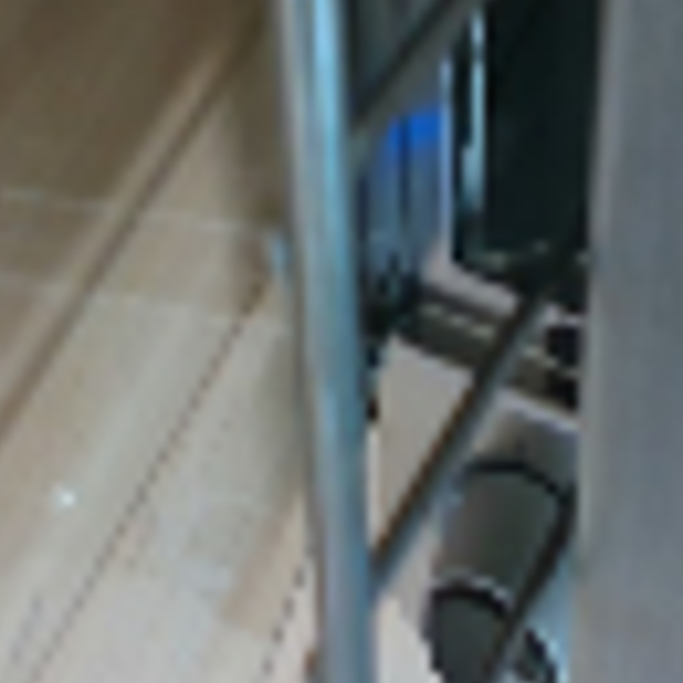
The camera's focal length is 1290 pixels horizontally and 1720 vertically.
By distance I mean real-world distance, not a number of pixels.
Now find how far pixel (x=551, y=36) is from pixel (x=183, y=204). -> roughly 4.1 inches
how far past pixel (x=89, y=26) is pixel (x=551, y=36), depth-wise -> roughly 4.1 inches
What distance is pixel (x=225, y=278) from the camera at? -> roughly 9.0 inches
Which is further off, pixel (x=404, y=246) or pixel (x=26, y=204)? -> pixel (x=404, y=246)
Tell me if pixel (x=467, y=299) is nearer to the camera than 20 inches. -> yep
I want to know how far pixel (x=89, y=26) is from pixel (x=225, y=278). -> roughly 2.3 inches
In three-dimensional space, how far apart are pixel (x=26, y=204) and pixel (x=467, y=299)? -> roughly 4.1 inches
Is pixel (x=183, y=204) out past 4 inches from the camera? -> yep
